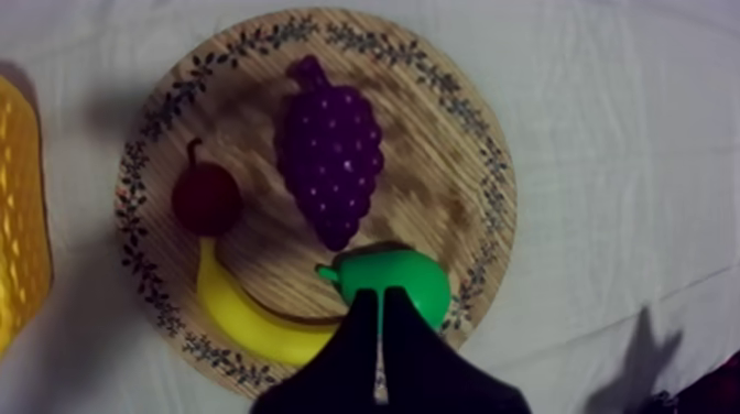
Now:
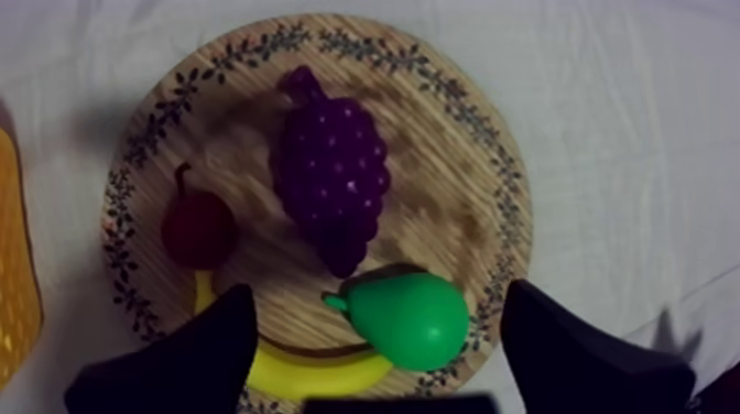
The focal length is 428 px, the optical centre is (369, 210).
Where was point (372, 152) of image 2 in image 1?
[368, 136]
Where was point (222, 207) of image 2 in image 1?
[230, 180]
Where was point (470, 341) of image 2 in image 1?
[452, 319]
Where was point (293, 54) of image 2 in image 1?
[302, 44]
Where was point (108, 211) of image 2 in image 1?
[123, 180]
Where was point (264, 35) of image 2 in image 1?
[276, 26]
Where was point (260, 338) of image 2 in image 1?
[257, 304]
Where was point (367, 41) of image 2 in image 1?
[370, 35]
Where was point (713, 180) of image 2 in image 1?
[699, 185]
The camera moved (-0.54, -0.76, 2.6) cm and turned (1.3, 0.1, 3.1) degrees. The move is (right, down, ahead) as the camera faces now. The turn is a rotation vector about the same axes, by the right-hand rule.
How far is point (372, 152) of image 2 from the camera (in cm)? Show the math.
Match in image 1: (368, 136)
Lens distortion: small
Without the rotation = (368, 136) rotated by (-1.3, -0.1, -3.1) degrees = (364, 146)
Shift in x = 364 - 372 = -8 px, too small to triangulate
Depth by eye ≈ 25.8 cm
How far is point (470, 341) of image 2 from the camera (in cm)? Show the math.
Match in image 1: (452, 319)
Lens distortion: too large to triangulate
Depth by eye ≈ 32.2 cm
